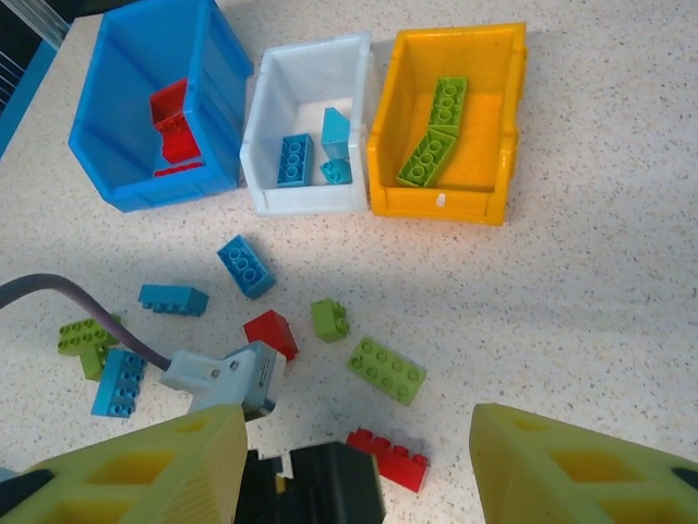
how far apart the red lego at (406, 469) and the blue brick at (251, 273)
(Unit: cm) Just the number. -> 23.4
Planning a pinch grasp on the blue brick at (251, 273): how wide is it, in cm? Just the number. -> 3.2
How do the blue brick at (251, 273) and the red lego at (406, 469) compare, which is closer to the camera? -> red lego
